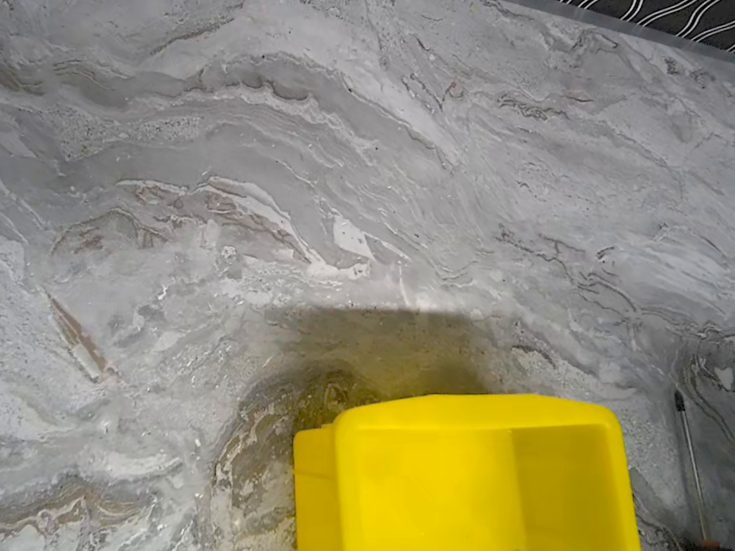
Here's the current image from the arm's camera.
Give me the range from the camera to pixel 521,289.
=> 43.7 centimeters
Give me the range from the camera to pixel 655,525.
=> 44.2 centimeters
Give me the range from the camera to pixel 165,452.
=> 27.2 centimeters
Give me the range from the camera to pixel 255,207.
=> 33.7 centimeters
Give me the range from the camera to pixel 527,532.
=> 37.8 centimeters
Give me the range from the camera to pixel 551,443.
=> 36.1 centimeters
